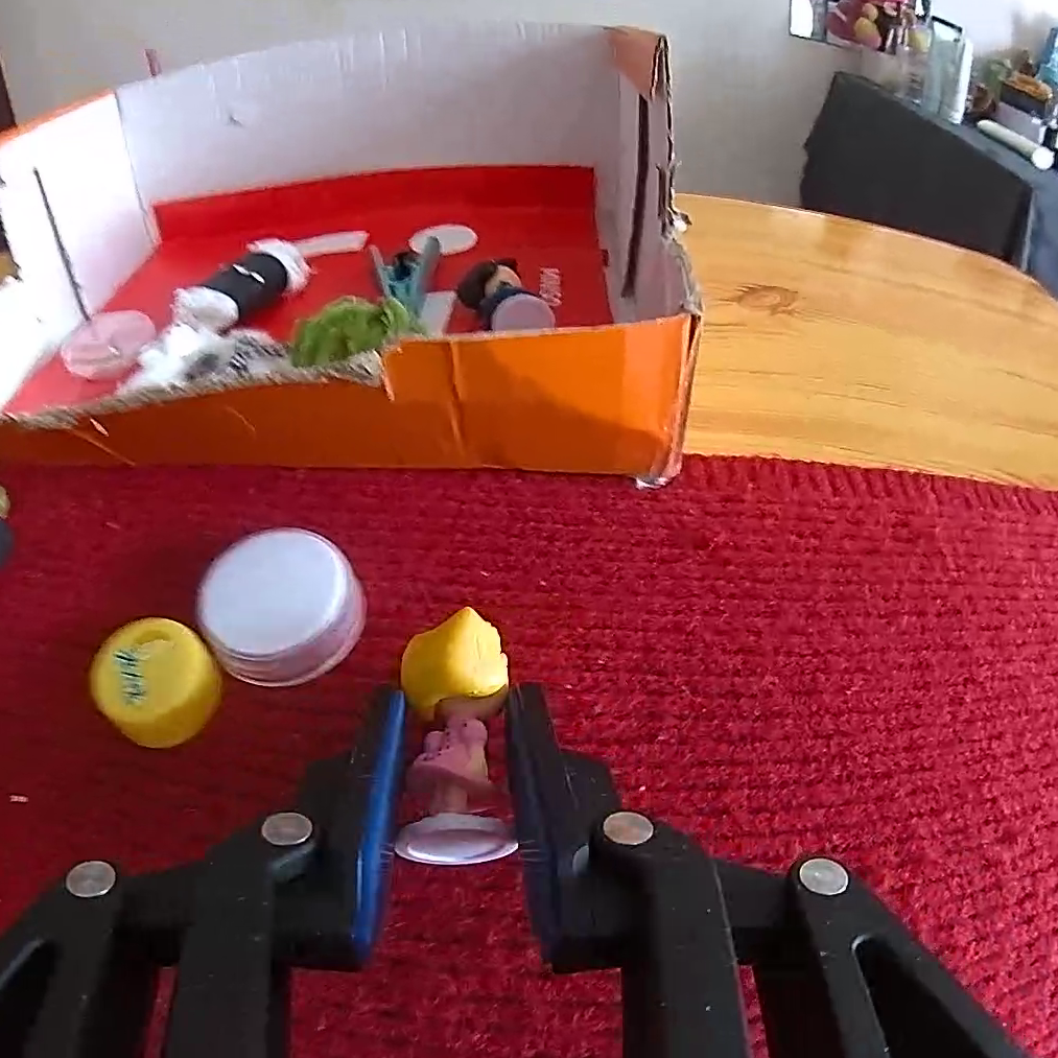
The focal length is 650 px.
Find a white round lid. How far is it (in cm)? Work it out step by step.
Pixel: (278, 587)
Edge pixels: (202, 628), (343, 557)
Apparent size = sqrt((343 - 202)^2 + (628 - 557)^2) = 158 px
Physical size: about 3.8 cm
Depth = focal length * physical size / apparent size = 650 * 3.8 / 158 = 15.6 cm
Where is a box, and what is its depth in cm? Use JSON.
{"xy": [116, 187], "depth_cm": 29.0}
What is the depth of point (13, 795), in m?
0.124
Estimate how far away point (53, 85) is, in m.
1.036
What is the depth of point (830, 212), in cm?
89.8
